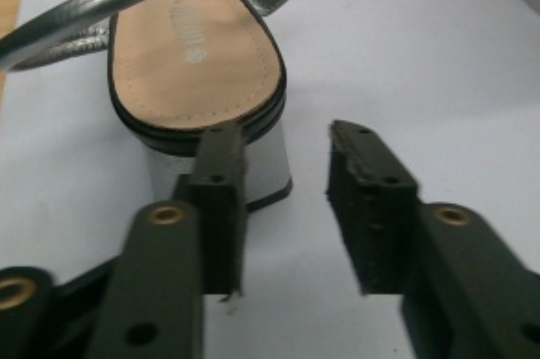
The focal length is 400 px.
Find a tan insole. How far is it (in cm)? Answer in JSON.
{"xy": [196, 63], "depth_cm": 12.1}
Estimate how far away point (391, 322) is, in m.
0.13
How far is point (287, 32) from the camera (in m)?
0.21
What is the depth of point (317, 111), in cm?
17.8
